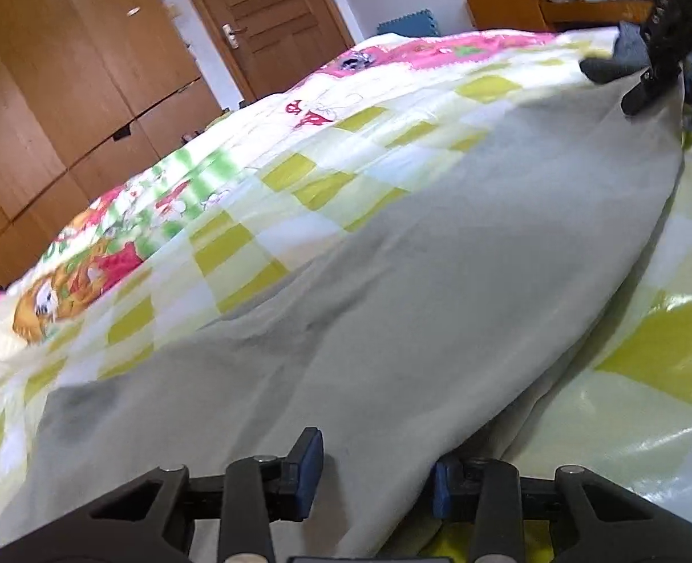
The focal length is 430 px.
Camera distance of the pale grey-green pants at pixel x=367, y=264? Close to 215 mm.
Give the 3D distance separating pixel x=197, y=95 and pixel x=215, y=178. About 1723 mm.
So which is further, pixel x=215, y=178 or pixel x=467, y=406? Pixel x=215, y=178 lies farther out.
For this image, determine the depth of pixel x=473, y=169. Looks like 244 mm.
